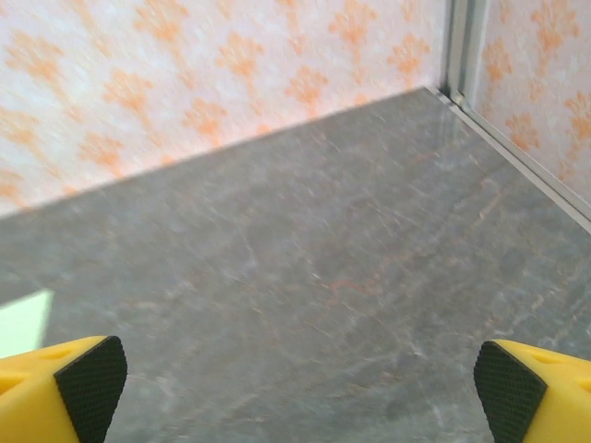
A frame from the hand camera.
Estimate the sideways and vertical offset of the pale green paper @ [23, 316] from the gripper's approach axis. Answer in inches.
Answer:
left: 10.6 inches; down: 6.5 inches
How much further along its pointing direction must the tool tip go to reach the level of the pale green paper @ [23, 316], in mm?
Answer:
roughly 204 millimeters
